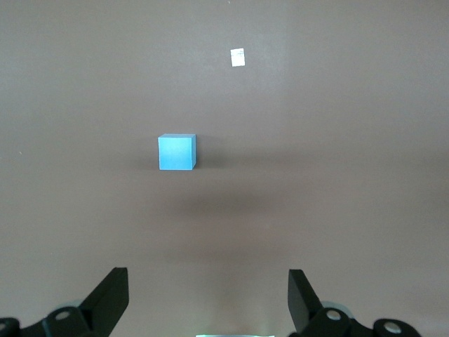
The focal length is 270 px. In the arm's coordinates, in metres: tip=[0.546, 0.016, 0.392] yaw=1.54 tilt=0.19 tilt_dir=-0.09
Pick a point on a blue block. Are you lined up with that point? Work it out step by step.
Blue block: pixel (177, 147)
Spot straight below the gripper: (223, 147)
Offset right in the image ≈ -0.082 m
Offset up in the image ≈ 0.011 m
Image right, in the arm's axes = (cos(yaw), sin(yaw)) = (cos(1.54), sin(1.54)) = (0.031, 1.000)
Image up, in the arm's axes = (-sin(yaw), cos(yaw)) = (-1.000, 0.031)
Move = offset right × image right + offset up × image up = -0.082 × (0.031, 1.000) + 0.011 × (-1.000, 0.031) = (-0.014, -0.082) m
Goal = tip + move = (0.546, 0.016) + (-0.014, -0.082) = (0.532, -0.066) m
Length of the move = √((-0.014)² + (-0.082)²) = 0.083 m
Lined up (within 0.02 m)? 0.083 ≥ 0.02, so no
